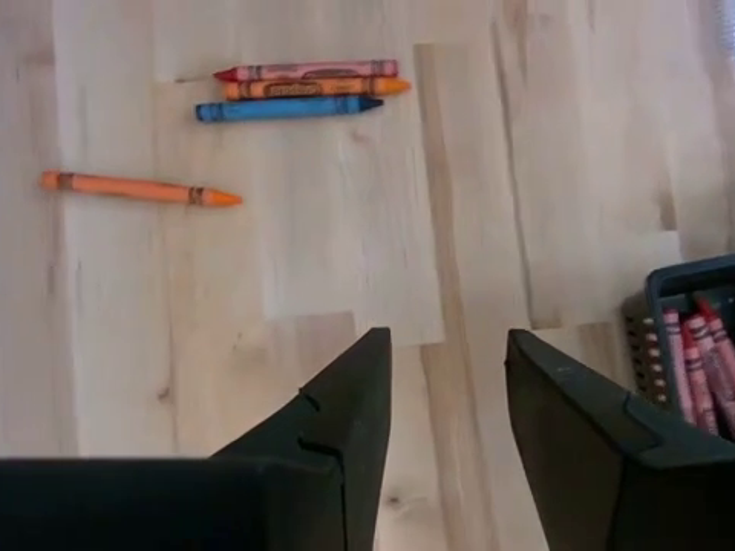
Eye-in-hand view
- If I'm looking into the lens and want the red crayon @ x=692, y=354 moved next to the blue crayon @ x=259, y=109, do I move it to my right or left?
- Right.
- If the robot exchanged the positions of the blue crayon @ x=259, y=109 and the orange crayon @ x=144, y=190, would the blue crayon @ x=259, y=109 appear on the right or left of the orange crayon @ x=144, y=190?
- Left.
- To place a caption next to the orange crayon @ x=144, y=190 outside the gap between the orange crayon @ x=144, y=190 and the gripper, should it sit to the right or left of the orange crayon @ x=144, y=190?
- Left.
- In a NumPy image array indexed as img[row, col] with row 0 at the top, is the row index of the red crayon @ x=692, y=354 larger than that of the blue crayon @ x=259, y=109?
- Yes.
